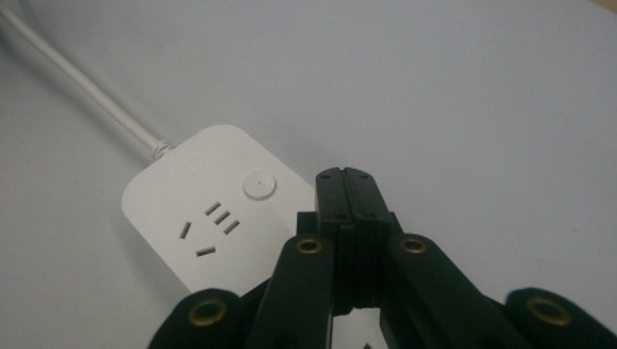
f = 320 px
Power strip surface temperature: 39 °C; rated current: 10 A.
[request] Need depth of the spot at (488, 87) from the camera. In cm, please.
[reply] 23.6
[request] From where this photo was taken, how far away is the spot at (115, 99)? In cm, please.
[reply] 21.4
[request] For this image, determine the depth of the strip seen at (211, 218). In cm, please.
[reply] 13.8
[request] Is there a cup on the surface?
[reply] No, there is no cup in view.
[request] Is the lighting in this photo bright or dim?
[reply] The lighting is rather dim, giving the photo a dull, greyish look.
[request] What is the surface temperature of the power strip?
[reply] The power strip's surface temperature is 39 °C.
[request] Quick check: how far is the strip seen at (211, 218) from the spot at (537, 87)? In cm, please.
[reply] 25.3
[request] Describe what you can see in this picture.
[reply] A white power strip with a round button and several slots lies on a plain, pale surface, with its white cable running off to the upper left. A black gripper with brass-coloured rings at its joints reaches in from the bottom and covers part of the strip.
